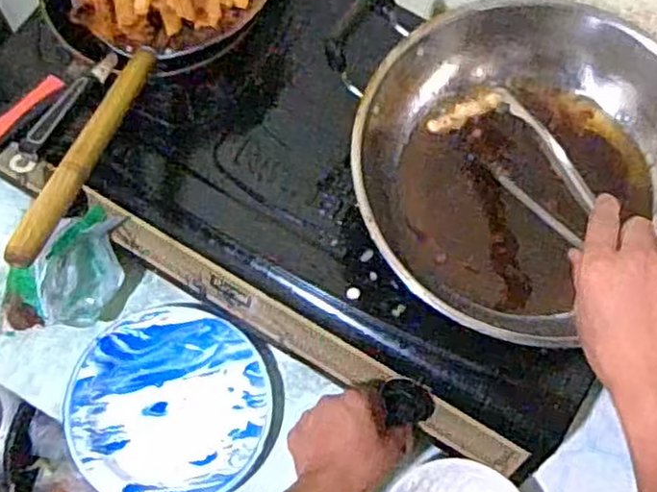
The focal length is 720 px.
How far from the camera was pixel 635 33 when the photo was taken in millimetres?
641

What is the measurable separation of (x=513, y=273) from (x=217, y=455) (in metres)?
0.357

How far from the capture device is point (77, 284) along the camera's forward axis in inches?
31.65

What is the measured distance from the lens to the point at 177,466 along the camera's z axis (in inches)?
29.49

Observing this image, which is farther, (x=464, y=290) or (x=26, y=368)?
(x=26, y=368)

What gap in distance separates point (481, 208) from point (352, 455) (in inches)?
10.27

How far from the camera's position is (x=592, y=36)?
62.5cm

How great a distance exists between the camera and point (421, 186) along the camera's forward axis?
2.226 feet

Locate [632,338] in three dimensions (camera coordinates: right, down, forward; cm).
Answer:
(19.6, 6.1, 46.5)

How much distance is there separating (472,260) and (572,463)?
265 millimetres

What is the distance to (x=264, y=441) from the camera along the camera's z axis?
73.2 cm

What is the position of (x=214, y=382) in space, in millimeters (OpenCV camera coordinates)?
(-125, 151, 776)

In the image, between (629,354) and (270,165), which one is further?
(270,165)

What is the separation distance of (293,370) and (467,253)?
24.2 centimetres

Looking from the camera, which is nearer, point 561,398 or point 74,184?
point 74,184

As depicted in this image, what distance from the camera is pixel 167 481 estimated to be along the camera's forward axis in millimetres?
740

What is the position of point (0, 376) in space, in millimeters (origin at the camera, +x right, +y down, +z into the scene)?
(-360, 145, 779)

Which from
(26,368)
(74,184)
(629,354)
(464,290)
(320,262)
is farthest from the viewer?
(26,368)

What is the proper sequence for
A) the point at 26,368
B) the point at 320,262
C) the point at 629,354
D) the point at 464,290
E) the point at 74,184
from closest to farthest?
the point at 629,354, the point at 74,184, the point at 464,290, the point at 320,262, the point at 26,368

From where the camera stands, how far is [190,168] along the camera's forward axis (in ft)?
2.405

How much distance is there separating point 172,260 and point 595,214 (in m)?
0.422

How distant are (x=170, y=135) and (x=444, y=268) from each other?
0.312m

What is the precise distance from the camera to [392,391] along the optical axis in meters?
0.696
